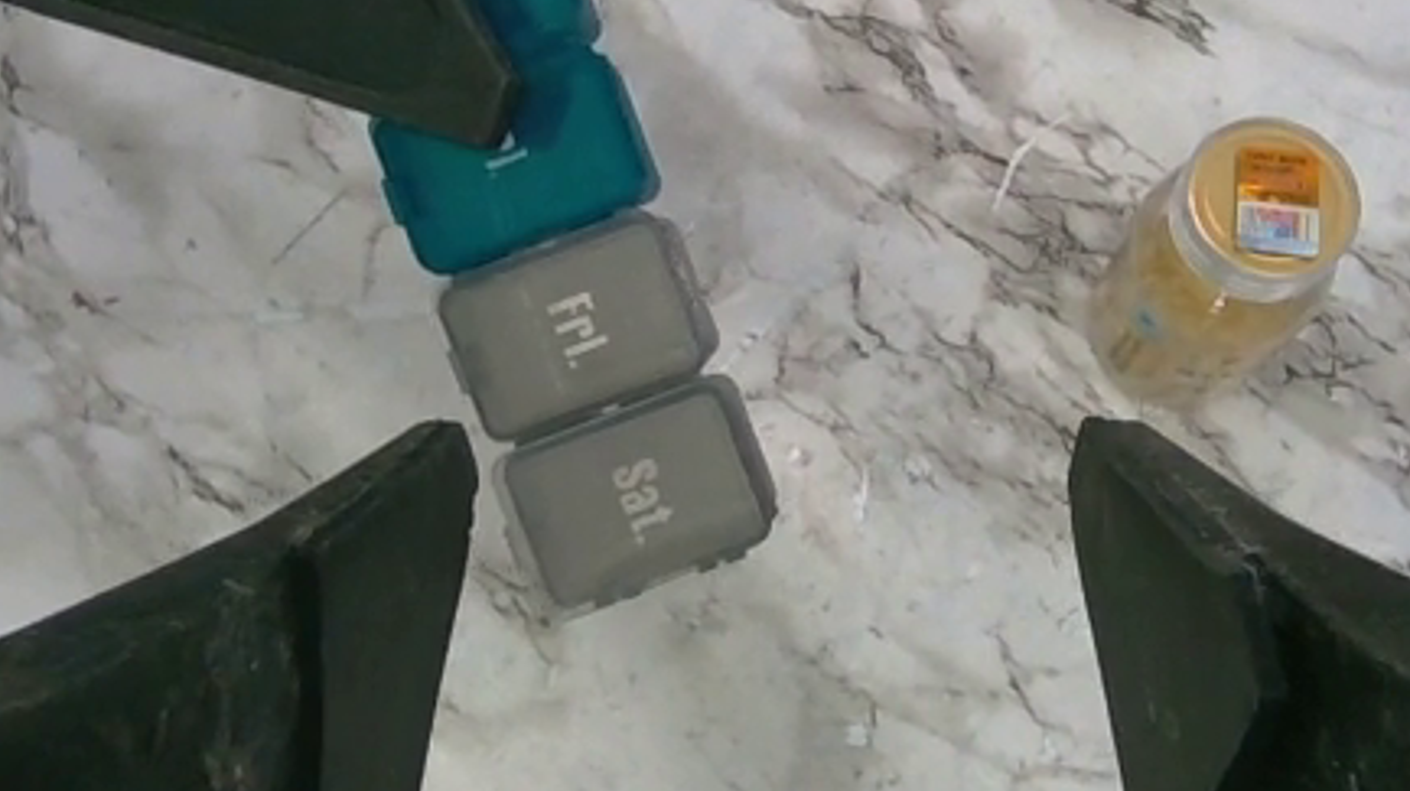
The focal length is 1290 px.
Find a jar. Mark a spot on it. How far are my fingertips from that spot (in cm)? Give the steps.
Where the fingertips would meet: pixel (771, 443), depth ≈ 14.9 cm
Jar: pixel (1232, 249), depth ≈ 27.9 cm
Ahead = object depth − fingertip depth = 27.9 − 14.9 = 13.0 cm
Right of the fingertips ≈ 9.5 cm
Down from the fingertips ≈ -2.6 cm
Total distance = √(ahead² + right² + down²) = √(13.0² + 9.5² + (-2.6)²) = 16.3 cm
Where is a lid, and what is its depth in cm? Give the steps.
Pixel: (1268, 196)
Opposite edges: (1218, 281), (1315, 134)
Span in the image = √((1315 − 1218)² + (281 − 134)²) = 176 px
Physical span ≈ 4.1 cm
Distance from the camera = focal length × physical span / span in the image = 1290 × 4.1 / 176 = 30.1 cm
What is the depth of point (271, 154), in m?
0.40
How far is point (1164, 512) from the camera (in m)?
0.11
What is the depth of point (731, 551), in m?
0.20
